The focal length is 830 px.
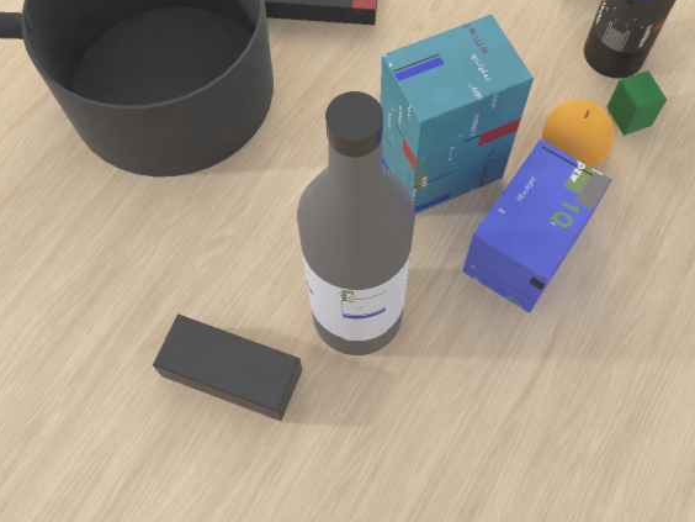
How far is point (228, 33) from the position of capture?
81.7 centimetres

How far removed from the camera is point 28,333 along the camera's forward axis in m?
0.70

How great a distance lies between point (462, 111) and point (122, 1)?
1.264 feet

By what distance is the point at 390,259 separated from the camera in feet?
1.72

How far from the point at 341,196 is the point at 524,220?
22.2cm

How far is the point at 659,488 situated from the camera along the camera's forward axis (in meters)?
0.65

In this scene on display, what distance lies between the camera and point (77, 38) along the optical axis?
2.587 ft

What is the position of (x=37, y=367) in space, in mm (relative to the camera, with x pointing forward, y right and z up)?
(692, -253, -87)

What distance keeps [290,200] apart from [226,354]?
16.3cm

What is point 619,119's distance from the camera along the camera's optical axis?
76.5 centimetres

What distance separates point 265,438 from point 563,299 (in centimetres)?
27.5

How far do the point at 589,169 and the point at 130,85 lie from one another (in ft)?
1.42

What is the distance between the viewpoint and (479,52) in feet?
2.04

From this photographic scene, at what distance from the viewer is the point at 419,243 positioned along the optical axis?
73.0cm

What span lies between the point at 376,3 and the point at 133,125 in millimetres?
284

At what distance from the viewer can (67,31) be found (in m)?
0.77

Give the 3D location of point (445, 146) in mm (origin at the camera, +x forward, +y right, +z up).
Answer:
(648, 77, 90)

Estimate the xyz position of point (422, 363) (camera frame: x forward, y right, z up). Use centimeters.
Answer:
(68.7, 6.1, -8.4)
